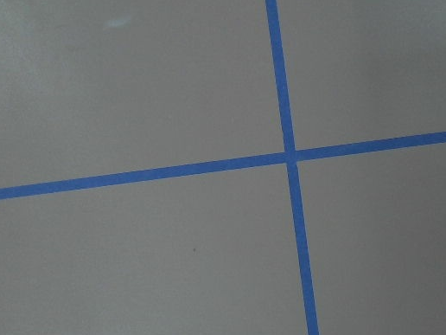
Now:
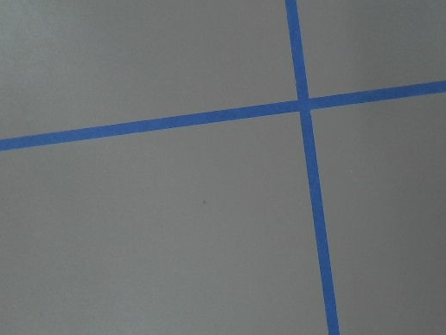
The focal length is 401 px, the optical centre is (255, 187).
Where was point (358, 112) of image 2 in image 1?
[342, 164]
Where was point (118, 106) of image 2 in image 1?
[112, 156]
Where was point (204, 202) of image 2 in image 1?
[194, 250]
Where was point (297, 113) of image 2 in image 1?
[284, 165]
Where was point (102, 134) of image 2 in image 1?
[96, 184]
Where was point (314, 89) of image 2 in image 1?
[300, 142]
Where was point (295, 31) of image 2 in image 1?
[282, 86]
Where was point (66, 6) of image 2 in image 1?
[62, 60]
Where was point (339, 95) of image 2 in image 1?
[324, 147]
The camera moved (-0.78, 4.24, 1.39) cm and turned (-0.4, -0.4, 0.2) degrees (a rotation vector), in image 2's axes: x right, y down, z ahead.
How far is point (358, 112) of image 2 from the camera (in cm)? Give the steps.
In image 1: (342, 164)
Lens distortion: small
Corrected for the turn = (342, 164) rotated by (0.4, 0.4, -0.2) degrees = (345, 161)
Shift in y = 161 - 112 = 49 px
Pixels from centre = 161 - 187 = -26 px
Depth = (focal length * move down - pixels from centre * move ahead) / shift = (401 * 4.24 - (-26) * 1.39) / 49 = (1700.24 - (-36.14)) / 49 = 1736.38 / 49 = 35.4 cm
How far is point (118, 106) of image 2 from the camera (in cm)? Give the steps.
In image 1: (112, 156)
Lens distortion: small
Corrected for the turn = (112, 156) rotated by (0.4, 0.4, -0.2) degrees = (115, 154)
Shift in y = 154 - 106 = 48 px
Pixels from centre = 154 - 187 = -33 px
Depth = (focal length * move down - pixels from centre * move ahead) / shift = (401 * 4.24 - (-33) * 1.39) / 48 = (1700.24 - (-45.87)) / 48 = 1746.11 / 48 = 36.4 cm
